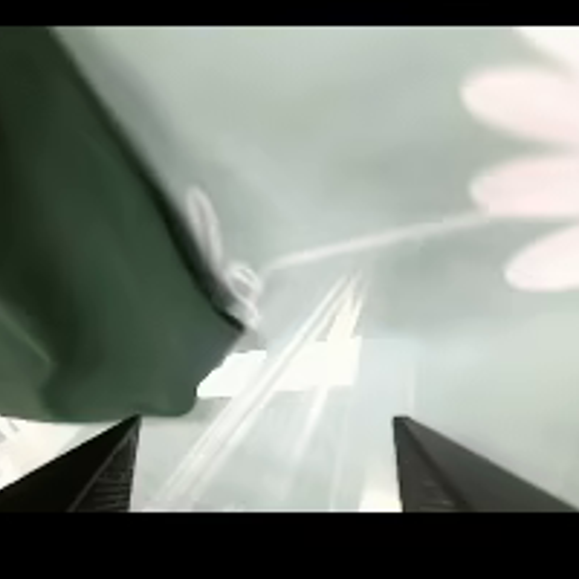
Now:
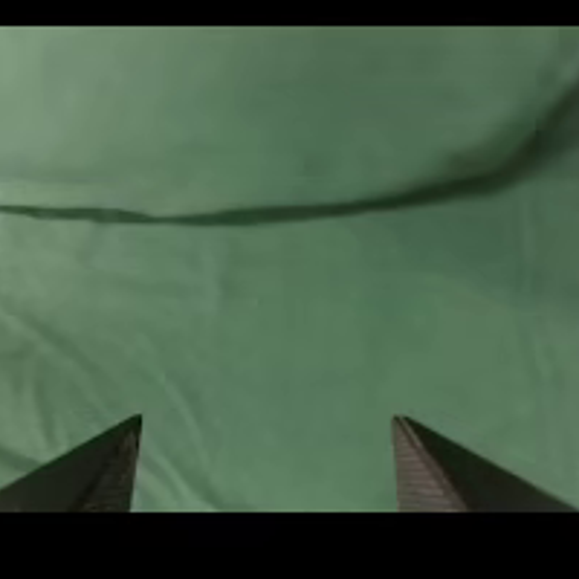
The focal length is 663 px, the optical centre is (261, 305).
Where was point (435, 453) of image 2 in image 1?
on the gripper
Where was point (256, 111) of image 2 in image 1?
out of view
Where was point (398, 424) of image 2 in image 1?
on the gripper
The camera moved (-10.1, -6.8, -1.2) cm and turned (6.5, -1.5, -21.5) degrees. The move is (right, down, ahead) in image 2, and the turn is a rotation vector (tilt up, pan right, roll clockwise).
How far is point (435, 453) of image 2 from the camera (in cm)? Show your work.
Same point in image 1: it moves with the camera, so can't triangulate
Depth by eye ≈ 16.5 cm
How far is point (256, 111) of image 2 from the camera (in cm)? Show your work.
Same point in image 1: out of view, so can't triangulate
Depth by eye ≈ 24.5 cm
